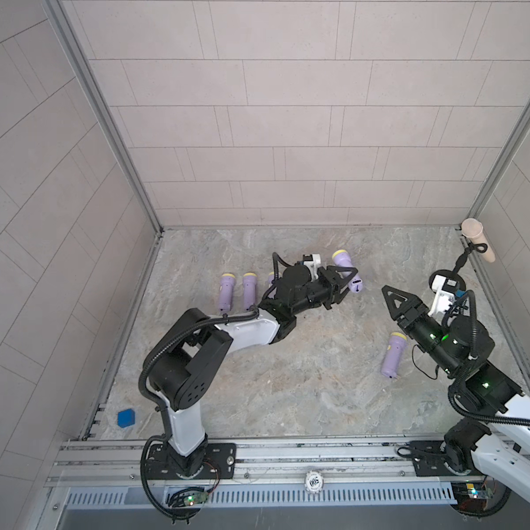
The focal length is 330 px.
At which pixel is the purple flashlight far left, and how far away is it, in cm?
(228, 279), 100.4 cm
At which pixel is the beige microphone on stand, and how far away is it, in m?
(472, 228), 0.823 m
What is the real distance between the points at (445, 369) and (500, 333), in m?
0.468
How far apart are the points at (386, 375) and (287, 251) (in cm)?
50.9
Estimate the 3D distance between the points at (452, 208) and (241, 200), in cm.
76.4
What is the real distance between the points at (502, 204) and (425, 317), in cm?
65.0
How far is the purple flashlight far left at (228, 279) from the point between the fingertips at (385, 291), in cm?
50.2
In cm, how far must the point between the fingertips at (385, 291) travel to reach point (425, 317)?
10.4
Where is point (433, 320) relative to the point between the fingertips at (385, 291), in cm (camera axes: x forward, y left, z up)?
-7.5, -7.4, -4.8
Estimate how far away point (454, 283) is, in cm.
64.2
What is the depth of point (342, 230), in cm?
120.5
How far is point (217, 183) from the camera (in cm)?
110.3
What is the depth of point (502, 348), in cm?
90.5
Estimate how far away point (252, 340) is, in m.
0.606
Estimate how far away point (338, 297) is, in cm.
77.3
